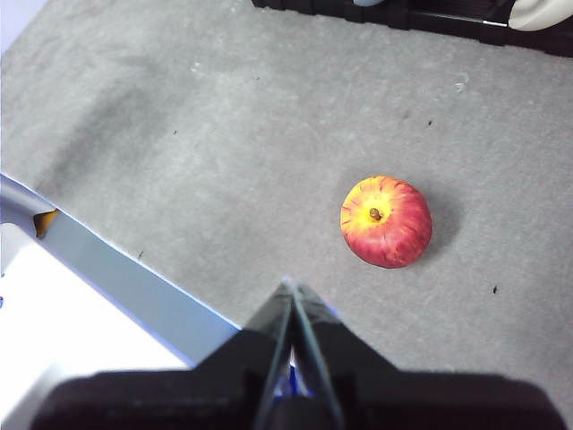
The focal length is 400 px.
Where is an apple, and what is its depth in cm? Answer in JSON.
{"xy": [386, 221], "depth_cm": 30.0}
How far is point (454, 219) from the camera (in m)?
0.345
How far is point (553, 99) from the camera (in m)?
0.356
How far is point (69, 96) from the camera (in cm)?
60.8
